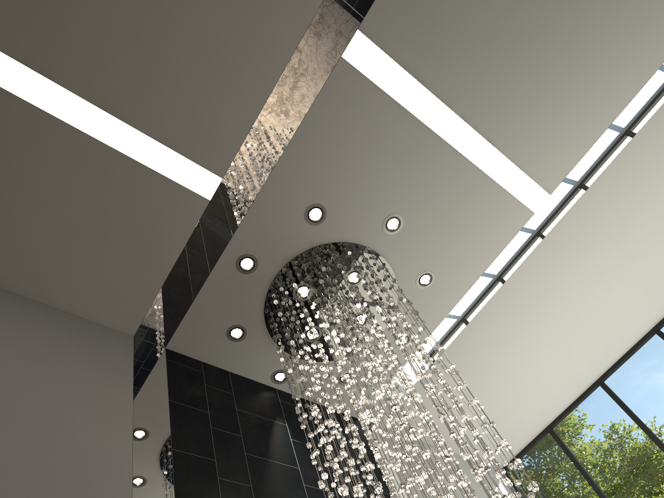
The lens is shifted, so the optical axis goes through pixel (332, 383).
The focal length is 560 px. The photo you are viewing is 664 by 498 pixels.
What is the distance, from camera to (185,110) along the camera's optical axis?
392cm

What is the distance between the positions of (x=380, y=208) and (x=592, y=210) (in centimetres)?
217

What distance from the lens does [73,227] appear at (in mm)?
4226

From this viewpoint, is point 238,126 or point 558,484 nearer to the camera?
point 238,126

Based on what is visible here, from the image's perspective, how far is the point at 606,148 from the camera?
4970mm

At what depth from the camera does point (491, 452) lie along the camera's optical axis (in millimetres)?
3486

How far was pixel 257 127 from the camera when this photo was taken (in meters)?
4.11

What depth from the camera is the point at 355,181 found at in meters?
4.57

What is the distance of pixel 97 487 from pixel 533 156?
14.3 ft

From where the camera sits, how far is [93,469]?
3.59 meters

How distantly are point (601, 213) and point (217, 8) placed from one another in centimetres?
388

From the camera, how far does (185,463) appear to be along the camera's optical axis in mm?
4136

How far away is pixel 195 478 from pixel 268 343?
1732 mm

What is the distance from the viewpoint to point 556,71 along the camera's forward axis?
441cm

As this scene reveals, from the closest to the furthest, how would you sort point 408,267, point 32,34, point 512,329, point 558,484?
1. point 32,34
2. point 408,267
3. point 512,329
4. point 558,484

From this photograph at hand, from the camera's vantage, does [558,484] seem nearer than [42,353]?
No

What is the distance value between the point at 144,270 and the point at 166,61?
1.56 meters

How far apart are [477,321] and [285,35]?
10.8ft

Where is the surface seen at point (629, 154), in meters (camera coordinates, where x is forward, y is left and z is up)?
(5.07, -2.70, 2.08)

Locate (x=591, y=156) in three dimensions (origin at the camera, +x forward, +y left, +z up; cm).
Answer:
(498, -231, 202)

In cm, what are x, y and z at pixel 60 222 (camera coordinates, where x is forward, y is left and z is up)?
(418, 203, 120)

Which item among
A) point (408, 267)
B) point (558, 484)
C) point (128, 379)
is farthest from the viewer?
point (558, 484)

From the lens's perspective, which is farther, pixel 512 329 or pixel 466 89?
pixel 512 329
